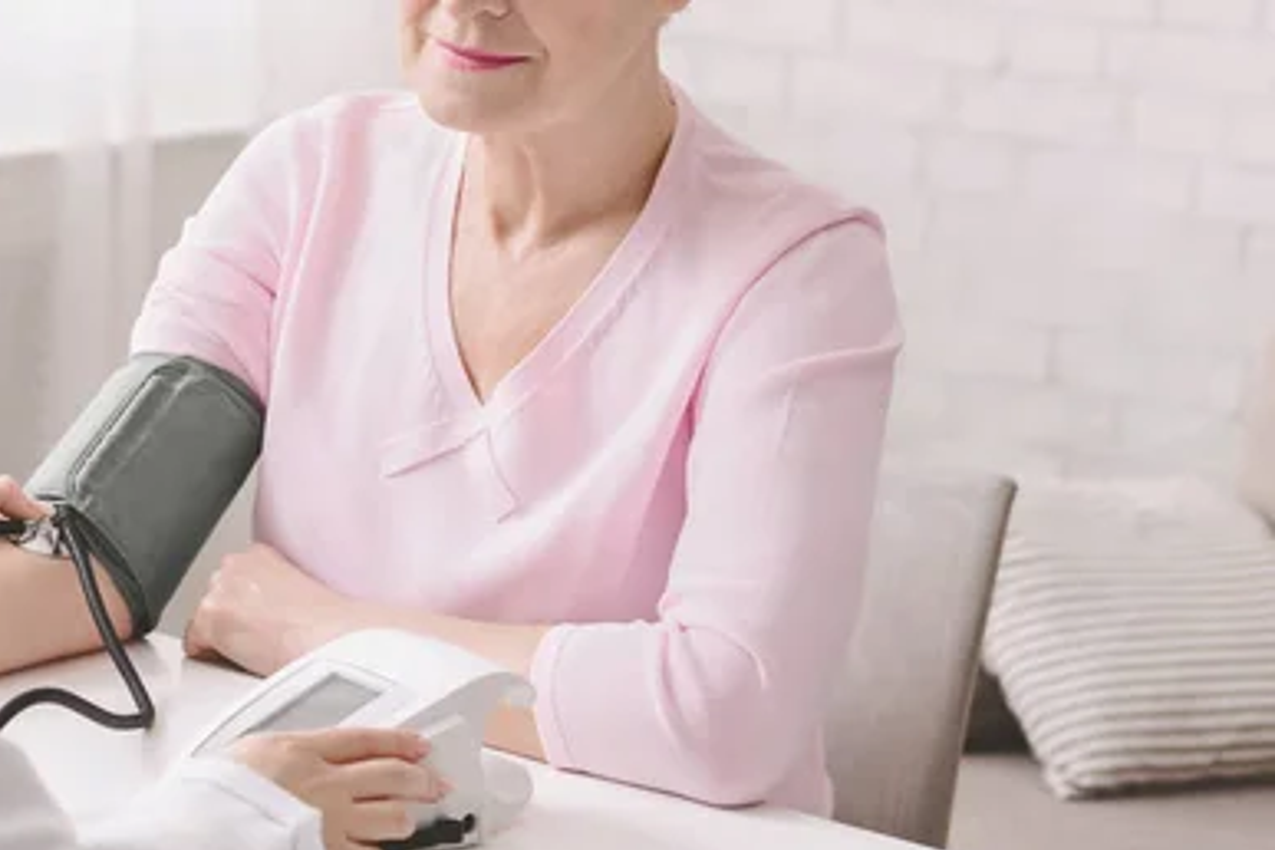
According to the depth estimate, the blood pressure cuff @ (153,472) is 2.21 m from the camera.
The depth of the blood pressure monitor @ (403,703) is 1.91 m.
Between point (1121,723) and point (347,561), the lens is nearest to point (347,561).
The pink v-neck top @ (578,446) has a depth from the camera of 2.18 m.
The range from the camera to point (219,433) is 2.26 m.
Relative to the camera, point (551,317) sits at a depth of 2.20 m.
